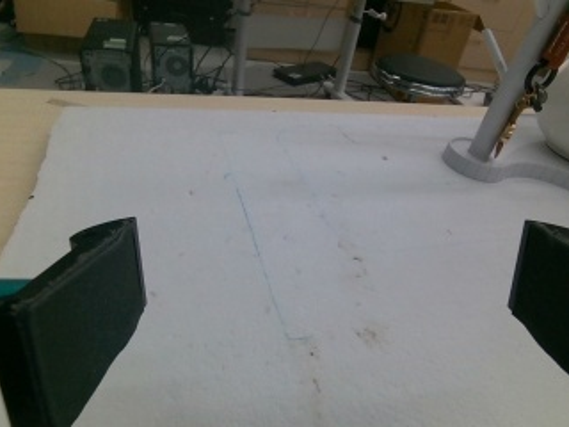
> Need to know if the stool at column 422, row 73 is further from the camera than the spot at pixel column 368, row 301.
Yes.
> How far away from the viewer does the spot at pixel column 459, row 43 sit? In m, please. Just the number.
2.16
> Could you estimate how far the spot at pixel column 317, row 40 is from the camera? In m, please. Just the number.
1.95
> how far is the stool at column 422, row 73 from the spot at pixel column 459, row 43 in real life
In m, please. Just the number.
1.15
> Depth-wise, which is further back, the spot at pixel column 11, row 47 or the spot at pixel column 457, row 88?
spot at pixel column 11, row 47
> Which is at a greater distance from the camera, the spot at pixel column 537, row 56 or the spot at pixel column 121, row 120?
spot at pixel column 121, row 120
